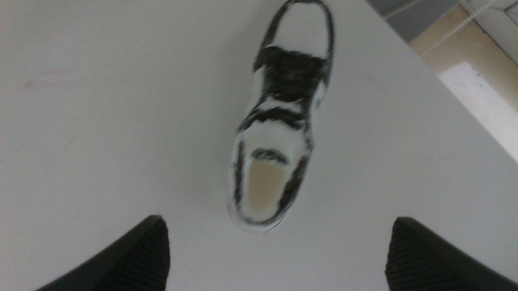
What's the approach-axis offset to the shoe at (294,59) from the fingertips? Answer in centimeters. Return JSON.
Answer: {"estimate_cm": 13.3}
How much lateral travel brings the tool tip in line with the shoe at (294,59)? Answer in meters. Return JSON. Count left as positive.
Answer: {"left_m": -0.016}
